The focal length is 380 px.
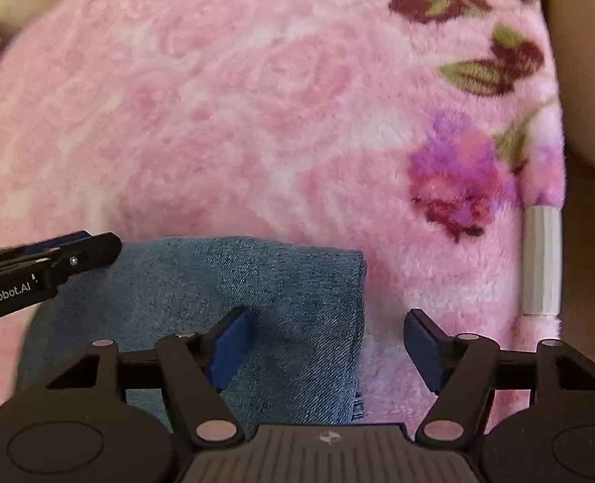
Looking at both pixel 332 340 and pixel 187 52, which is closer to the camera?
pixel 332 340

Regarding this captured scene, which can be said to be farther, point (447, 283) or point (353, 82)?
point (353, 82)

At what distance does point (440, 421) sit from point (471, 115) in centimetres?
15.1

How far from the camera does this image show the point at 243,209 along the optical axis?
207 millimetres

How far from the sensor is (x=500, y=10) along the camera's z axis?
16.8cm

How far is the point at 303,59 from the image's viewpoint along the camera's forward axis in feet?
0.709

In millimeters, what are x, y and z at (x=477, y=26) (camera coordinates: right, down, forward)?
(97, -120, 170)

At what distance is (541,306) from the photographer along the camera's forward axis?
0.137 m

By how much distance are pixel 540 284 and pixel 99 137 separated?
34.2 centimetres

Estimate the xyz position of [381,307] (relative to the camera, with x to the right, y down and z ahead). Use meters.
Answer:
(0.036, 0.029, 0.163)

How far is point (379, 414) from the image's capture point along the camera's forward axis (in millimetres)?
151

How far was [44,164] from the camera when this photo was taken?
1.127ft

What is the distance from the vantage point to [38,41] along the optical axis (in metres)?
0.485

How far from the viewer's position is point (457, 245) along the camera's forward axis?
15.6 centimetres

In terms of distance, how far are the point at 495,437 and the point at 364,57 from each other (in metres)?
0.200

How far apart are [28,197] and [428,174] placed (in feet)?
1.314

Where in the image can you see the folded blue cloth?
(252,294)
